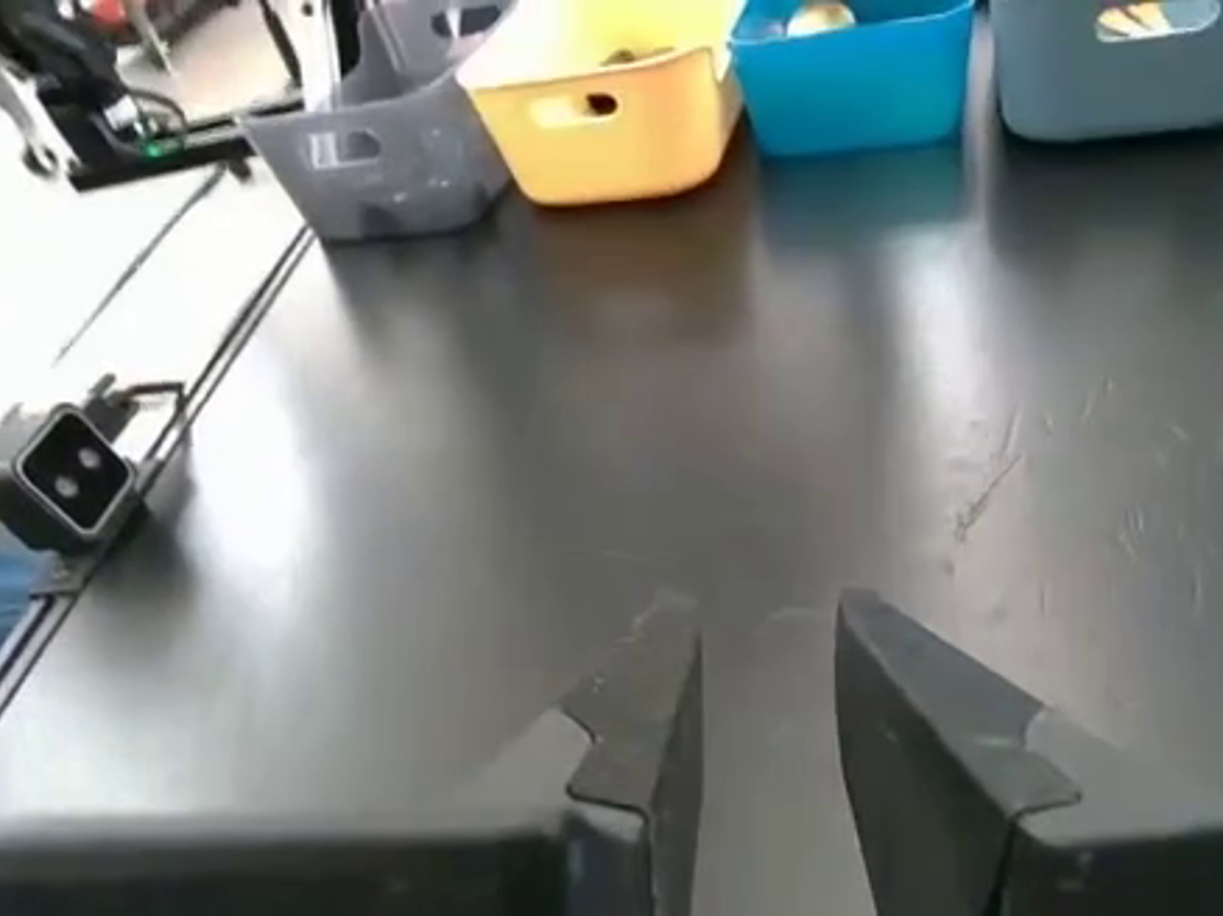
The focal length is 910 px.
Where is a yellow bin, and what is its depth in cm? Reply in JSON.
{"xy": [598, 82], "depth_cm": 45.4}
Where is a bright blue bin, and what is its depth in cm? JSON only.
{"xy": [853, 87], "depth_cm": 47.0}
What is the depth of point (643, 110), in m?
0.463
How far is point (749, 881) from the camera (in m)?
0.227
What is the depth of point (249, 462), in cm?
41.0
